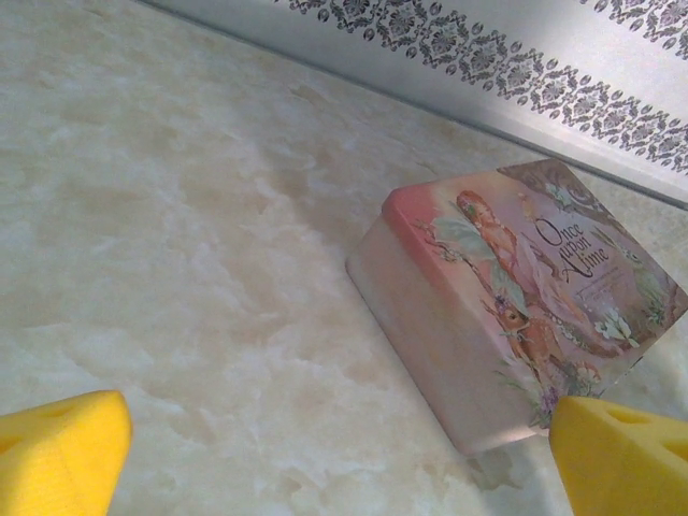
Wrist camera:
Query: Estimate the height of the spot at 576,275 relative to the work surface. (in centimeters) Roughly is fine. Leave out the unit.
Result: 8
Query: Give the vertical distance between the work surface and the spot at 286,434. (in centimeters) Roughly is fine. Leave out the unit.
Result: 0
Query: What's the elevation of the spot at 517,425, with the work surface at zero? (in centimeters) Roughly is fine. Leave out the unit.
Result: 6
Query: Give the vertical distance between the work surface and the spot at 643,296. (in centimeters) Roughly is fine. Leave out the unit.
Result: 9
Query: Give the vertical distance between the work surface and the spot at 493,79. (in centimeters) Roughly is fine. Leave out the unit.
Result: 5
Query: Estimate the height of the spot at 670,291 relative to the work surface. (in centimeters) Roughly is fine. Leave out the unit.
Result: 9
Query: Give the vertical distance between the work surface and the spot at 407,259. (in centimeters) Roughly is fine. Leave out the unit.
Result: 7
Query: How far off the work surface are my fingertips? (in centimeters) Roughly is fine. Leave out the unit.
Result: 17
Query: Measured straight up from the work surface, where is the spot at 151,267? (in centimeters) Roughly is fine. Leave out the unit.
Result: 0
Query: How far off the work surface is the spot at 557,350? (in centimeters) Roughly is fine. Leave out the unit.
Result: 8
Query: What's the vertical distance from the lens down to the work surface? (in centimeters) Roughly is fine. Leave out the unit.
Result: 26
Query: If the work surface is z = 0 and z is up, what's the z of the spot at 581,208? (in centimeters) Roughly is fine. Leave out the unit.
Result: 9
